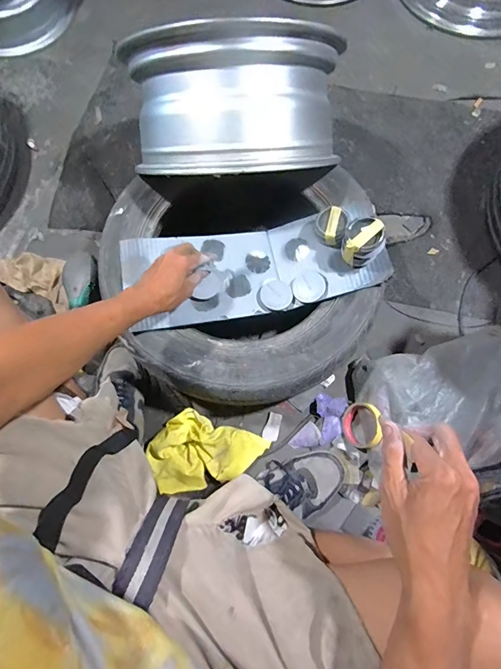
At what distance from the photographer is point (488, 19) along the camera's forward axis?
1.048 m

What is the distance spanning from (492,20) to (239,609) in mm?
1545

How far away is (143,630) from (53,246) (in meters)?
0.832

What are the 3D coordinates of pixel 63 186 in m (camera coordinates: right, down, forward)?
(-0.473, -0.372, 0.907)

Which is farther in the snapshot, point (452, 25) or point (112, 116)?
point (452, 25)

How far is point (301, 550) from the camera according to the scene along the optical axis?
423 millimetres

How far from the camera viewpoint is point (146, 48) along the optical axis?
528mm

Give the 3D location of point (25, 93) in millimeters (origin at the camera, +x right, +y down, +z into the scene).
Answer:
(-632, -676, 1007)

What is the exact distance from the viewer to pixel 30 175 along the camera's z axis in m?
0.932

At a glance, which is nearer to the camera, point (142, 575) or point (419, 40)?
point (142, 575)

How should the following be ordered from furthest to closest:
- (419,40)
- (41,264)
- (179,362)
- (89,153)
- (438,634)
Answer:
(419,40) > (89,153) > (41,264) > (179,362) > (438,634)

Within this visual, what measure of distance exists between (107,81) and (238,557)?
1.194 m

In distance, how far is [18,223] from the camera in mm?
874

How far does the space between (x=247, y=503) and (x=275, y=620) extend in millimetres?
124

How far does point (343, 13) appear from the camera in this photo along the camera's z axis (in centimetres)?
105.0

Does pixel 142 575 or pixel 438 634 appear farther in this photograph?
pixel 142 575

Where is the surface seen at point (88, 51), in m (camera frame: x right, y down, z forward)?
(-0.455, -0.792, 1.007)

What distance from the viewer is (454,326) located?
2.599ft

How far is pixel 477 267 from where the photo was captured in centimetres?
85.5

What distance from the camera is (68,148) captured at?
3.122 ft

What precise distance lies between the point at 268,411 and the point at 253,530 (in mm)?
296

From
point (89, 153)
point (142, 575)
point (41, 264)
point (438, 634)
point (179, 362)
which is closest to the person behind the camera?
point (438, 634)

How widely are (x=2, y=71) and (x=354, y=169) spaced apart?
1049mm
